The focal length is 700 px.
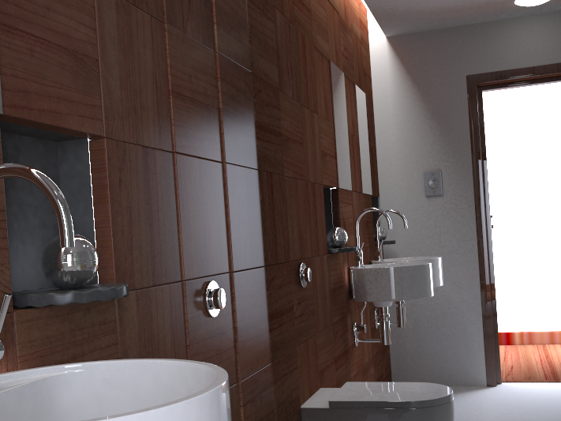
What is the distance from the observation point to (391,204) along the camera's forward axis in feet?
7.15

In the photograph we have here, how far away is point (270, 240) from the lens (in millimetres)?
2295

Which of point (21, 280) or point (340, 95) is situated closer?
point (21, 280)

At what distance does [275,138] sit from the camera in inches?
90.4

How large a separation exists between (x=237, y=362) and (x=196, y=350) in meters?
0.29

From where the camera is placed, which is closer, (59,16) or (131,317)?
(59,16)

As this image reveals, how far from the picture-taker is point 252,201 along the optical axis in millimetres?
2228

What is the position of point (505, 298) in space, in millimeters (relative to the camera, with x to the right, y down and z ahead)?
(665, 262, 2075)

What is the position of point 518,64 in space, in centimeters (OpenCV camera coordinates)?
(69, -42, 208)

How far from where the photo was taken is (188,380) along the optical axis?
3.37 feet

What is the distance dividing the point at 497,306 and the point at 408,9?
3.08 feet

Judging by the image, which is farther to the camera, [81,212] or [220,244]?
[220,244]

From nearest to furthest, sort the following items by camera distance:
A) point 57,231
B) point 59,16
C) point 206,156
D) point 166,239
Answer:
point 59,16, point 57,231, point 166,239, point 206,156

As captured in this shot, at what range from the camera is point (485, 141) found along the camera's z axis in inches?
82.7

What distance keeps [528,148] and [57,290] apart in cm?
143

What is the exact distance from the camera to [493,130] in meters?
2.09

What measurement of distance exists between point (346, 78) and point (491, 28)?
45 cm

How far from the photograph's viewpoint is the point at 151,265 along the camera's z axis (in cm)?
157

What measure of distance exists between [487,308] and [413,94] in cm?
68

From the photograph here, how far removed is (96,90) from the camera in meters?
1.42

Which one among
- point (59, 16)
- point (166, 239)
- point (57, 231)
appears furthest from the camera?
point (166, 239)

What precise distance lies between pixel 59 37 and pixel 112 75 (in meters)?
0.18

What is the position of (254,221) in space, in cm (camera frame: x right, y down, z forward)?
(-8, 4, 223)
